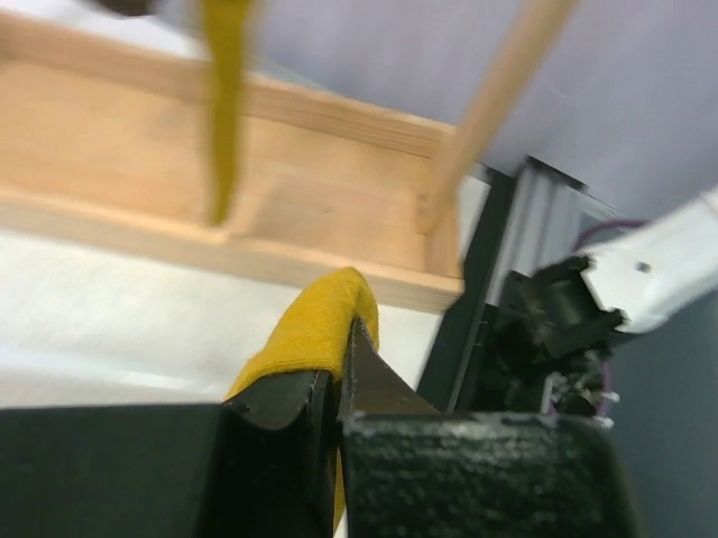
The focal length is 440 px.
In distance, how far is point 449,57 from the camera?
1.827ft

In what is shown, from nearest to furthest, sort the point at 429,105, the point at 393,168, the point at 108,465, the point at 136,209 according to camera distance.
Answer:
1. the point at 108,465
2. the point at 136,209
3. the point at 393,168
4. the point at 429,105

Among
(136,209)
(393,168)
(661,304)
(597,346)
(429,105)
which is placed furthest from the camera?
(429,105)

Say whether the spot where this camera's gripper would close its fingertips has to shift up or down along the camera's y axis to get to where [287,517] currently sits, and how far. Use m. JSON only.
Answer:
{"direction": "down", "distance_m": 0.017}

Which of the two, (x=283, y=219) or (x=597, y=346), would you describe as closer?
(x=597, y=346)

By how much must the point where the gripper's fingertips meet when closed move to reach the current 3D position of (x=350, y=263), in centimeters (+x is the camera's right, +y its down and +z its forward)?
(-0.1, -2.6, 25.7)

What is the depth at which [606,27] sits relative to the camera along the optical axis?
0.467 meters

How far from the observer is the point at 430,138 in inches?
21.41

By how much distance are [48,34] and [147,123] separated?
0.444 ft

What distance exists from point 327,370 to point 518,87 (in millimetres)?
319

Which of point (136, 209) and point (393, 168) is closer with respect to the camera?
point (136, 209)

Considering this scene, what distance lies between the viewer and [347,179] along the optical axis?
523mm

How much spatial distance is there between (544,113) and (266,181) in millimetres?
366

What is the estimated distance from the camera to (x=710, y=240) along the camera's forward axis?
0.273 meters

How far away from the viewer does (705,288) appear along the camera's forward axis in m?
0.284

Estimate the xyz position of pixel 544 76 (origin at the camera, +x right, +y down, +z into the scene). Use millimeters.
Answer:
(228, -240, 531)

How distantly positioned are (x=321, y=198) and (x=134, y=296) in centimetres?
21.8

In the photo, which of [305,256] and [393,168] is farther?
[393,168]

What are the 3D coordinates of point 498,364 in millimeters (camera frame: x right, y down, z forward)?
(141, 90, 437)

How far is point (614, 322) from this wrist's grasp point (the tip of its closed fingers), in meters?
0.245

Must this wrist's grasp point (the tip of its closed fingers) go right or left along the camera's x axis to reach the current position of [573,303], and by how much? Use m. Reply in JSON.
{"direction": "right", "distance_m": 0.169}

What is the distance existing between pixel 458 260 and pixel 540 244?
177 mm

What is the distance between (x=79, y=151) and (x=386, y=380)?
1.623ft

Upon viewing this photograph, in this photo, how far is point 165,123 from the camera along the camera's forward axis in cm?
50.3

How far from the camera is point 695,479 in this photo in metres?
0.437

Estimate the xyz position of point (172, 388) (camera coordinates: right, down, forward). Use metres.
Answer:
(-0.114, 0.071, 0.272)

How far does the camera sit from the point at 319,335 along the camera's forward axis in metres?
0.113
